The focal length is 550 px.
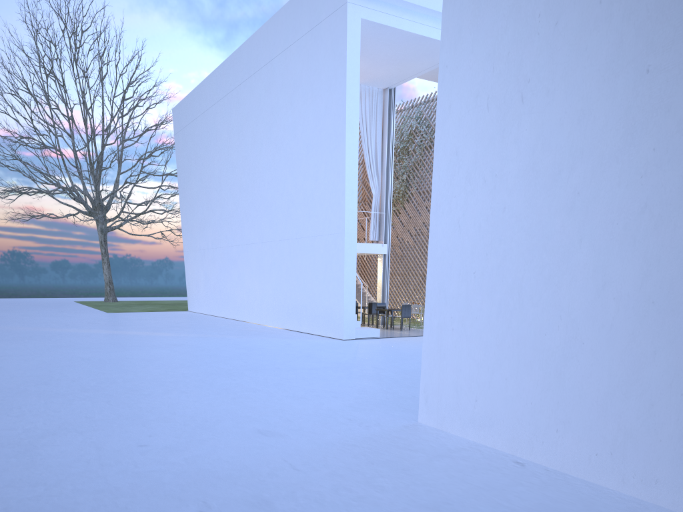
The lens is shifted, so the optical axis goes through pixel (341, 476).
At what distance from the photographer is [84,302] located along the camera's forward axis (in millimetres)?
17894

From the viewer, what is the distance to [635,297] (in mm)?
2085

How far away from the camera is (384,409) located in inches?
145

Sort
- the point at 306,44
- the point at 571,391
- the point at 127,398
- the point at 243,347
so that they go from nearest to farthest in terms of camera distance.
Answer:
the point at 571,391
the point at 127,398
the point at 243,347
the point at 306,44

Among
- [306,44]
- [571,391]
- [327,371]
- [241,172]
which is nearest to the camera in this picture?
[571,391]

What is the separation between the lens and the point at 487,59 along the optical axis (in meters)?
2.48

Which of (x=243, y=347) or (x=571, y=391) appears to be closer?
(x=571, y=391)

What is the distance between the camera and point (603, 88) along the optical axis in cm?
206

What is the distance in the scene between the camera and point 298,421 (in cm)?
333

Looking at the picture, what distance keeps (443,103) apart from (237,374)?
2792 mm

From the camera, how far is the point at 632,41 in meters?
1.94

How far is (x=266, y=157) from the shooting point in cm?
880

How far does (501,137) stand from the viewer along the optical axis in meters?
2.49

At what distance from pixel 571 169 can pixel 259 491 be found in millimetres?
1819

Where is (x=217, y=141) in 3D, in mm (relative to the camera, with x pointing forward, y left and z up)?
(10428, 2364, 6367)

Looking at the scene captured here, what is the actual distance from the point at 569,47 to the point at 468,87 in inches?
22.2

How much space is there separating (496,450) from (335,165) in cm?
593

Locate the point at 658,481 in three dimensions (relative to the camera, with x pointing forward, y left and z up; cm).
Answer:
(213, -123, -2)

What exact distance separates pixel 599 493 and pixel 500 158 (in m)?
1.58

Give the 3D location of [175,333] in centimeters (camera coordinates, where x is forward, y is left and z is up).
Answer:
(850, 258, 222)

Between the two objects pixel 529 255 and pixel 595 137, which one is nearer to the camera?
pixel 595 137

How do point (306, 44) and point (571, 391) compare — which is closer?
point (571, 391)

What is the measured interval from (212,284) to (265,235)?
310cm
